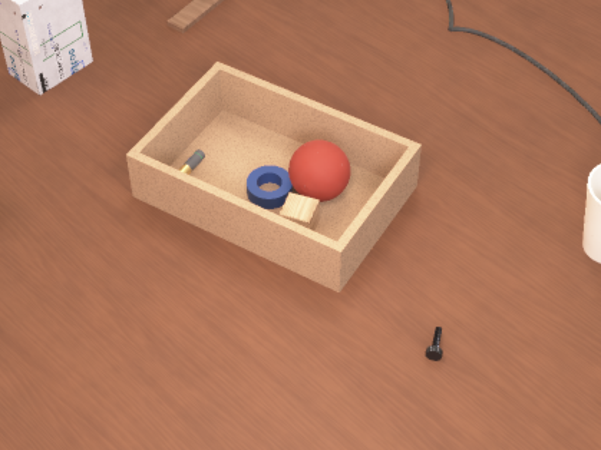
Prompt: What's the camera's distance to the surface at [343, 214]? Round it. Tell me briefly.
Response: 1.5 metres or so.

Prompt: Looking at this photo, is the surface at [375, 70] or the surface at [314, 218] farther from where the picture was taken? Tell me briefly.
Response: The surface at [375, 70] lies farther out.

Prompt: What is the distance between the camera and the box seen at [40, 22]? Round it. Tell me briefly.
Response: Its depth is about 1.5 metres.

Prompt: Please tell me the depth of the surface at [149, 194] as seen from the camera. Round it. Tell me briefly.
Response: Maybe 1.4 metres.

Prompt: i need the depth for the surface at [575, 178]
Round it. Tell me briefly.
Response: Around 1.5 metres.

